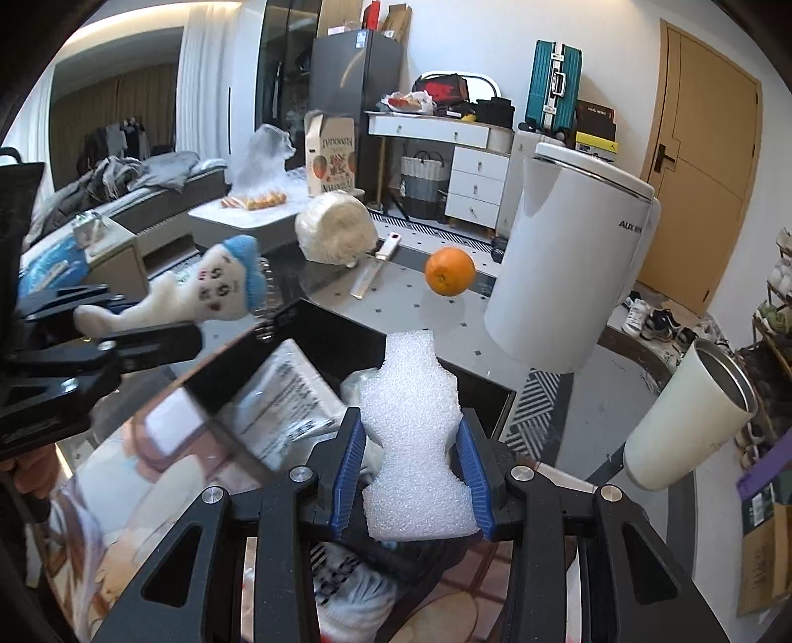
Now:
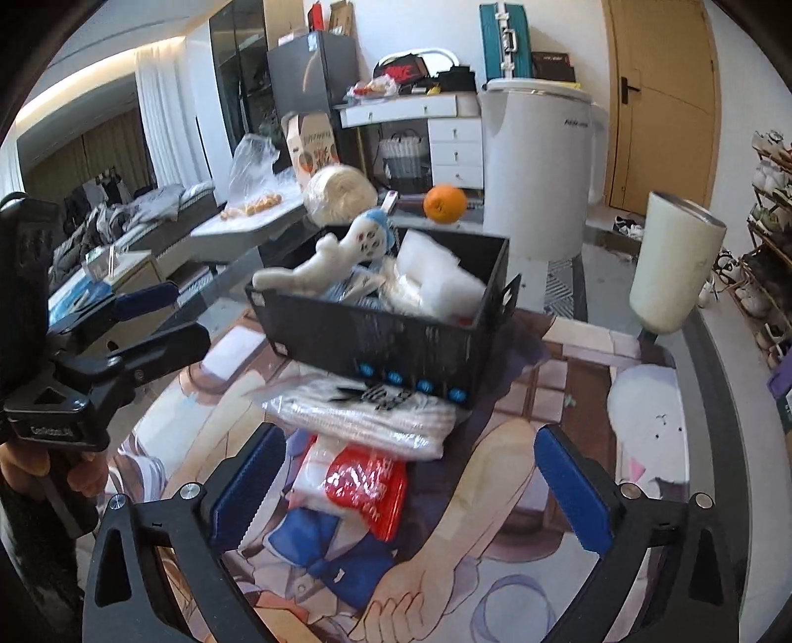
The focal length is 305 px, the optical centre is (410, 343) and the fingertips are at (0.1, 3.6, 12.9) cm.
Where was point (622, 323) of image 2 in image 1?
[598, 459]
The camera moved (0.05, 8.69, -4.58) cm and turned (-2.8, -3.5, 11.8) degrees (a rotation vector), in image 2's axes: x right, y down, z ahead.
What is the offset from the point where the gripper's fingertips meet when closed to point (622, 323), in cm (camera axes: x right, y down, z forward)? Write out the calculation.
In image 1: (598, 459)
Lens distortion: too large to triangulate
Depth ≈ 24.8 cm
Right of the camera ≈ 21.0 cm
Down from the camera ≈ -1.9 cm
From the fingertips = (right, down, depth) - fingertips = (21.0, -1.9, 24.8) - (0.1, 3.6, 12.9) = (20.9, -5.5, 11.9) cm
Is that point where the fingertips would close? no
